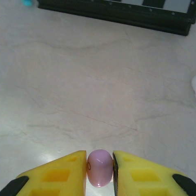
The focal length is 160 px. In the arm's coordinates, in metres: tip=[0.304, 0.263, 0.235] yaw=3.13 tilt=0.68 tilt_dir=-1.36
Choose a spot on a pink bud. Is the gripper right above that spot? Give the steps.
Pink bud: at (100, 165)
Spot straight below the gripper: (99, 159)
Error right in the picture ≈ 0.002 m
Error up in the picture ≈ -0.002 m
Picture right, in the arm's axes = (cos(yaw), sin(yaw)) = (cos(3.13), sin(3.13)) = (-1.000, 0.012)
Picture up, in the arm's axes = (-sin(yaw), cos(yaw)) = (-0.012, -1.000)
Move = error right × picture right + error up × picture up = 0.002 × (-1.000, 0.012) + (-0.002) × (-0.012, -1.000) = (-0.002, 0.002) m
Target = tip + move = (0.304, 0.263) + (-0.002, 0.002) = (0.302, 0.265) m
Length of the move = √((-0.002)² + 0.002²) = 0.003 m
Lined up (within 0.02 m)? 0.003 < 0.02, so yes
